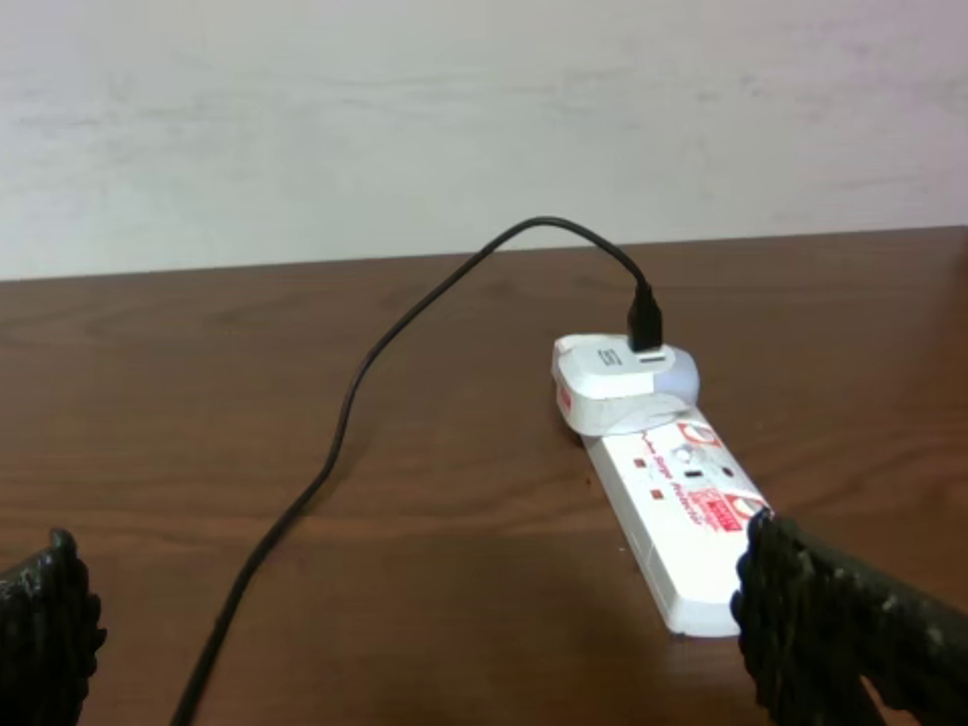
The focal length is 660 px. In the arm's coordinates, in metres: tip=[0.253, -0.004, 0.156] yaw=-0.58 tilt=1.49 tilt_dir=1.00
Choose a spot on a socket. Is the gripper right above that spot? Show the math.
Socket: pixel (680, 503)
Spot straight below the gripper: below the picture
Offset right in the picture ≈ 0.119 m
Offset up in the picture ≈ 0.162 m
Picture right, in the arm's axes = (cos(yaw), sin(yaw)) = (cos(-0.58), sin(-0.58)) = (0.836, -0.548)
Picture up, in the arm's axes = (-sin(yaw), cos(yaw)) = (0.548, 0.836)
Move = offset right * picture right + offset up * picture up = 0.119 * (0.836, -0.548) + 0.162 * (0.548, 0.836) = (0.188, 0.070) m
New position = tip + move = (0.253, -0.004) + (0.188, 0.070) = (0.441, 0.066) m
Distance to move = sqrt(0.188^2 + 0.070^2) = 0.201 m
Lined up (within 0.02 m)? 0.201 >= 0.02, so no
